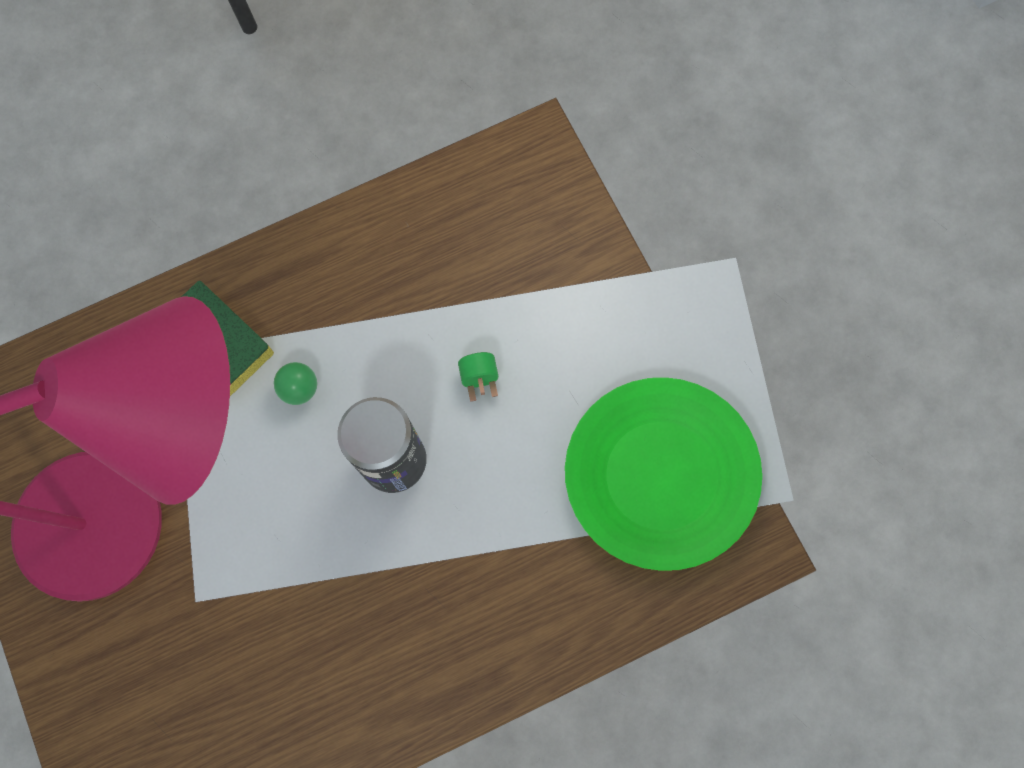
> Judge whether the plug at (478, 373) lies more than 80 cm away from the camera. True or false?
True
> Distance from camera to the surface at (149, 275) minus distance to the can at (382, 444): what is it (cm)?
About 87.2 cm
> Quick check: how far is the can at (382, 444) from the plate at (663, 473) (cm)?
About 28.2 cm
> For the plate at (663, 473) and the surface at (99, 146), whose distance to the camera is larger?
The surface at (99, 146)
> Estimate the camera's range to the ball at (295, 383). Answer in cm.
About 108.0 cm
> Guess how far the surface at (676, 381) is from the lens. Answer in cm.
About 108.2 cm
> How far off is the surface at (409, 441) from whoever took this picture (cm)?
About 97.9 cm
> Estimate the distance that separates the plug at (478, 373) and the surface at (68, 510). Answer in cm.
About 42.2 cm
